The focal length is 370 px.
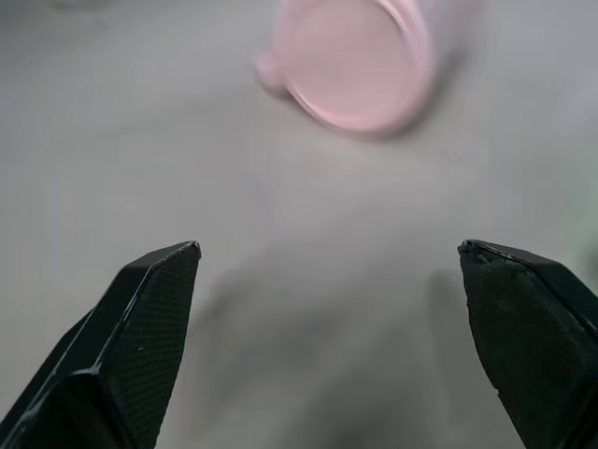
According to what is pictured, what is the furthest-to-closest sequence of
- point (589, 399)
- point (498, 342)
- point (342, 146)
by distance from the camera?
point (342, 146) > point (498, 342) > point (589, 399)

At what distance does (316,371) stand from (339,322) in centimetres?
1.7

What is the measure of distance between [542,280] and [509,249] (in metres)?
0.019

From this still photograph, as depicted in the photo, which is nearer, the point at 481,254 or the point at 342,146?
the point at 481,254

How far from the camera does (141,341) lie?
67mm

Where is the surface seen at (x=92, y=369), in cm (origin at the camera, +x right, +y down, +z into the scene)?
(-3.1, 2.2, 5.6)

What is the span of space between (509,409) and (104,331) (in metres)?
0.079

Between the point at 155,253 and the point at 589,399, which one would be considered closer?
the point at 589,399

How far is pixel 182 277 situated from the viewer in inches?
3.49

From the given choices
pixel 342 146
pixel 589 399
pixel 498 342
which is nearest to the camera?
pixel 589 399

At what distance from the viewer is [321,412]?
0.091m

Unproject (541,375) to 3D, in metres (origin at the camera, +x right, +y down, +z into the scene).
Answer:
(0.045, 0.027, 0.065)

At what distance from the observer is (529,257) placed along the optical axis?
0.252 ft

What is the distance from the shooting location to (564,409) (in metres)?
0.061

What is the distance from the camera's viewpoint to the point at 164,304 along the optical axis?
0.252 ft

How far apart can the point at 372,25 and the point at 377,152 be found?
0.168 feet

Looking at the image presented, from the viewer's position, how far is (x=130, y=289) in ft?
0.222

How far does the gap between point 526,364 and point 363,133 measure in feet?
0.372

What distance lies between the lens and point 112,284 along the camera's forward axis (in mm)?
69

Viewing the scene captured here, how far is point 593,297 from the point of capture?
0.063 meters

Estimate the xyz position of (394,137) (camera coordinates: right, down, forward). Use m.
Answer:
(0.045, -0.039, 0.165)

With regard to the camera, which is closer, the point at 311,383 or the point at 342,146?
the point at 311,383

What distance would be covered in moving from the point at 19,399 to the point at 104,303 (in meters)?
0.018
